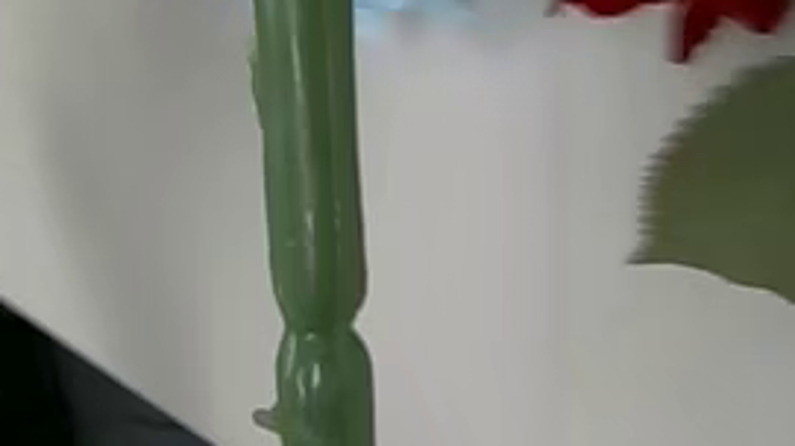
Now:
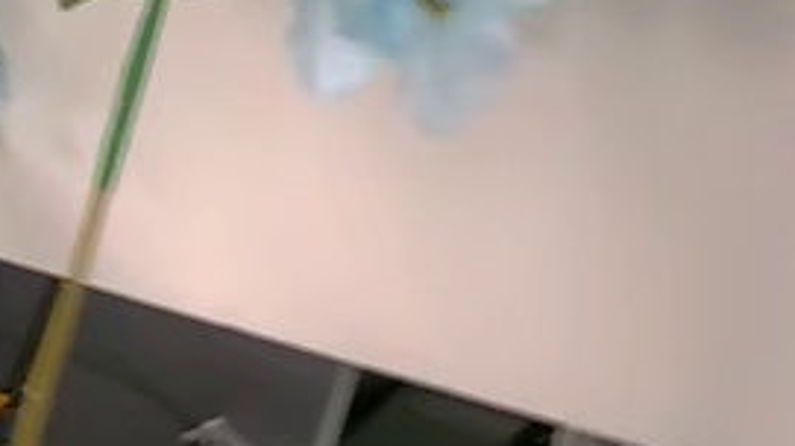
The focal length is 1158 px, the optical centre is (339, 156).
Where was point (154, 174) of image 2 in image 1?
out of view
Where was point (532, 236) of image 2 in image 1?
out of view
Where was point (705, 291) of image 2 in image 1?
out of view
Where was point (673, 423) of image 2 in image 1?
out of view
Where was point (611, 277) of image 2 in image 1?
out of view
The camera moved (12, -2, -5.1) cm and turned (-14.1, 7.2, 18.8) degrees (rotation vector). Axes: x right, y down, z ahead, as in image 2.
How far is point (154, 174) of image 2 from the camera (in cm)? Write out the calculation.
In image 1: out of view, so can't triangulate
Depth: about 48.5 cm
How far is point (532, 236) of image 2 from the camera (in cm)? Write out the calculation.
In image 1: out of view, so can't triangulate
Depth: about 38.6 cm
